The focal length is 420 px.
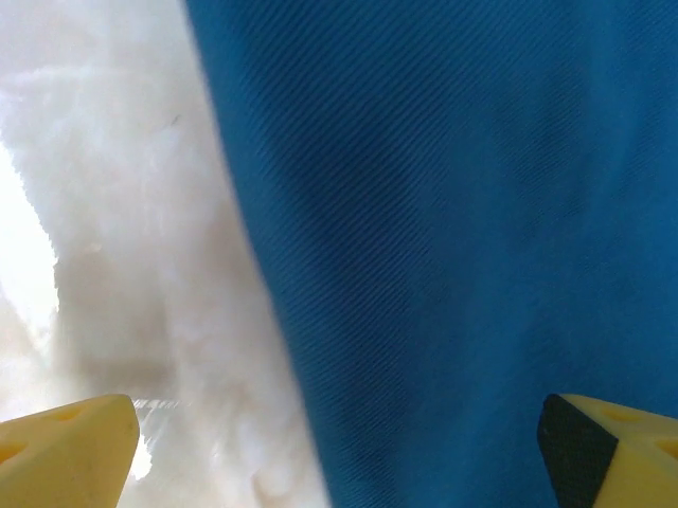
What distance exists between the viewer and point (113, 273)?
0.344 ft

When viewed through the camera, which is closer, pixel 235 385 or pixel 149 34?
pixel 149 34

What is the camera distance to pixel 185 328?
113 millimetres

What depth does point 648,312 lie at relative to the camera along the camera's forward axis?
0.15 m

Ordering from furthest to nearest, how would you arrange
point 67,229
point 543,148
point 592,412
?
1. point 543,148
2. point 67,229
3. point 592,412

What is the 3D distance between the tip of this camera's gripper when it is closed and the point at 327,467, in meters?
0.05

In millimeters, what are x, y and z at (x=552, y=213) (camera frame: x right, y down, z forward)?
(68, -14, 132)

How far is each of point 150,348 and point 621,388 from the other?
0.535 ft

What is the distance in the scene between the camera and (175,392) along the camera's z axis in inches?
4.55

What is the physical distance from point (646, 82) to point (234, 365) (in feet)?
0.51

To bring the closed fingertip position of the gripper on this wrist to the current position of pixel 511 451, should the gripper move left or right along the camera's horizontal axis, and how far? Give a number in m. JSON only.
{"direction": "right", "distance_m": 0.060}

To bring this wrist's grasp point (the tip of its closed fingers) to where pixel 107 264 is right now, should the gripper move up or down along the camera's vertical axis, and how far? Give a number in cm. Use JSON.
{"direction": "up", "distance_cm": 3.4}

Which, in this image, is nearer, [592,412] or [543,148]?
[592,412]

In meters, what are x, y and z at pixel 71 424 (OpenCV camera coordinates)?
(-0.049, 0.030, 0.075)

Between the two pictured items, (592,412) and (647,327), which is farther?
(647,327)

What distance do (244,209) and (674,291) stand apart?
15.4 centimetres

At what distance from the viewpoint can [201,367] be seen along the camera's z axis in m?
0.12

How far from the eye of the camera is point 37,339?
0.10 meters

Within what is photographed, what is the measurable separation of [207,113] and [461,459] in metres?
0.13

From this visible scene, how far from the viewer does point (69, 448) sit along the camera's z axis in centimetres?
7.1

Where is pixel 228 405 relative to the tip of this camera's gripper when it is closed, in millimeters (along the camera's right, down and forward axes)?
(-33, 8, 28)

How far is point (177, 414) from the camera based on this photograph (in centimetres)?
11.7

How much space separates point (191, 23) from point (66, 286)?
71mm

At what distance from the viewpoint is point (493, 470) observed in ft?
0.48

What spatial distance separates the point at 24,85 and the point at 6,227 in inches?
1.28

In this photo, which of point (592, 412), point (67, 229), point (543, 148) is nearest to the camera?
point (592, 412)

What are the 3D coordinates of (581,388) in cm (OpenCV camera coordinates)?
(8.8, 4.7, 15.0)
